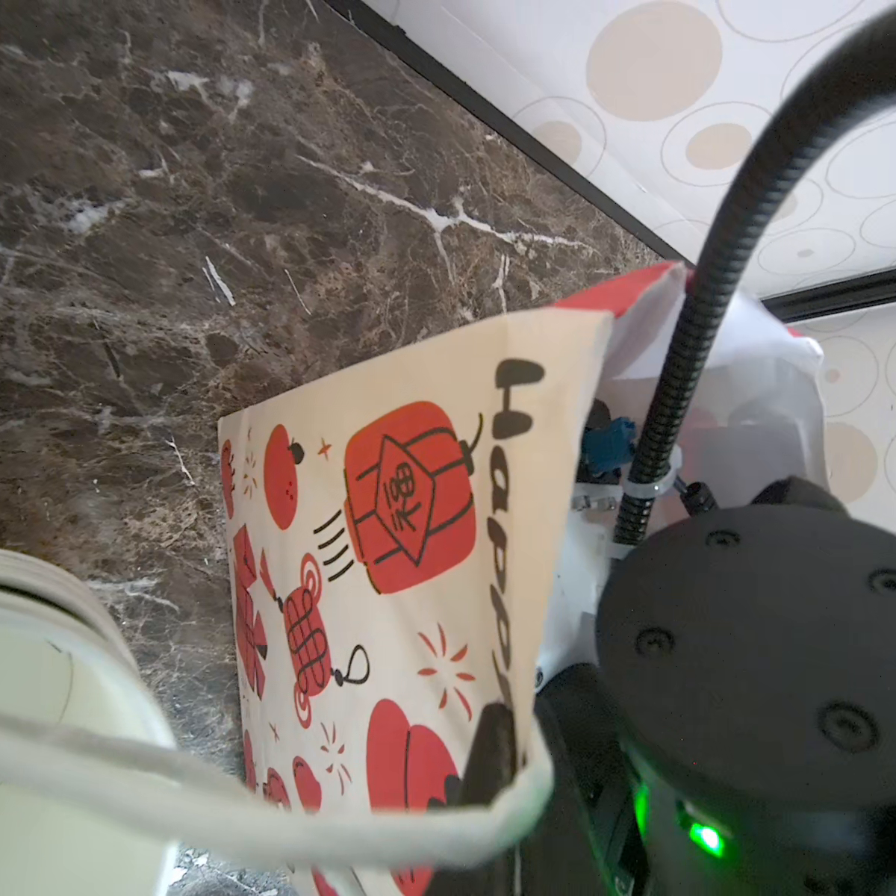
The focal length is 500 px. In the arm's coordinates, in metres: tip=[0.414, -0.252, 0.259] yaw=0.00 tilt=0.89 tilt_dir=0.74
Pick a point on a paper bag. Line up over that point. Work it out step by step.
Paper bag: at (390, 560)
Where the gripper would land: (355, 650)
Offset right in the image: about 0.000 m
Offset up in the image: about 0.026 m
Image right, in the arm's axes = (cos(yaw), sin(yaw)) = (cos(0.00), sin(0.00)) = (1.000, 0.000)
Image up, in the arm's axes = (-sin(yaw), cos(yaw)) = (0.000, 1.000)
Move = offset right * image right + offset up * image up = 0.000 * (1.000, 0.000) + 0.026 * (0.000, 1.000) = (0.000, 0.026) m
Goal = tip + move = (0.414, -0.252) + (0.000, 0.026) = (0.414, -0.226) m
Distance to move = sqrt(0.000^2 + 0.026^2) = 0.026 m
Lined up before moving (within 0.02 m)? 0.026 >= 0.02, so no
